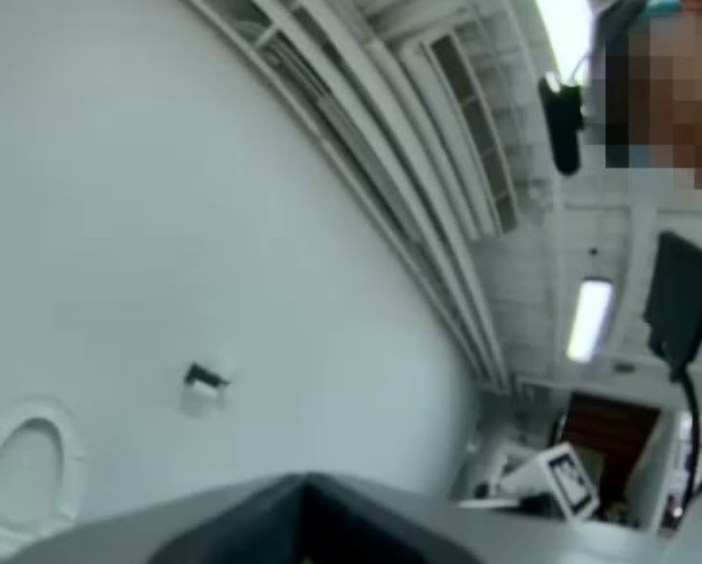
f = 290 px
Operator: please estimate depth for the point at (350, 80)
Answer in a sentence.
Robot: Along the camera's viewing axis, the point at (350, 80) is 132.8 cm out.
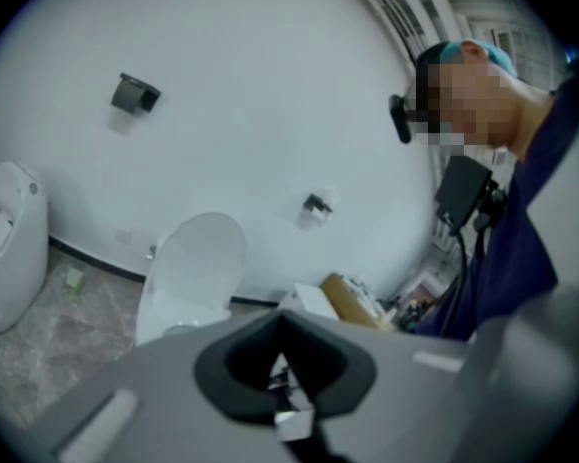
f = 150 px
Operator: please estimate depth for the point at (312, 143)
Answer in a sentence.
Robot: Along the camera's viewing axis, the point at (312, 143) is 78.3 cm out.
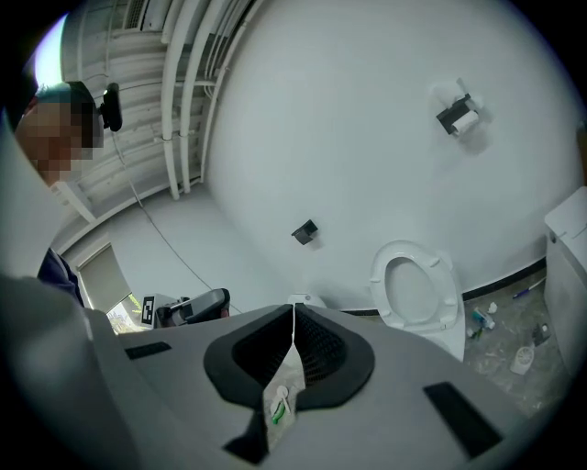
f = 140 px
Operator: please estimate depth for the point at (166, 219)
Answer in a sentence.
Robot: Along the camera's viewing axis, the point at (166, 219) is 139.2 cm out.
